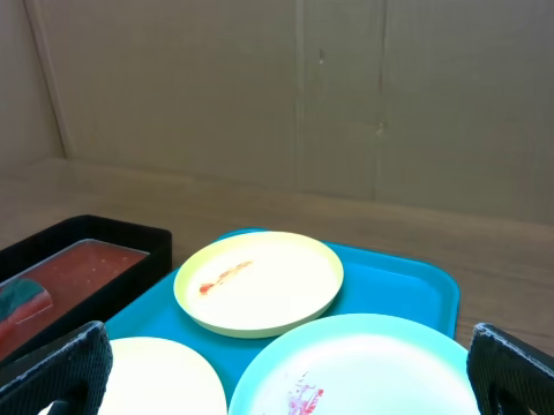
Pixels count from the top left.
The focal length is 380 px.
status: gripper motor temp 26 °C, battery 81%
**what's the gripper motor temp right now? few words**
26 °C

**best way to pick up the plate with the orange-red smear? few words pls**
Grip the rim, avoid the smear

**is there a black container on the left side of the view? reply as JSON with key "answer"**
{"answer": "yes"}

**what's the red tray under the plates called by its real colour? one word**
Blue

**Which one's nearer, the cardboard wall at <384, 93> or the blue-white plate at <384, 363>? Return JSON.**
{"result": "blue-white plate"}

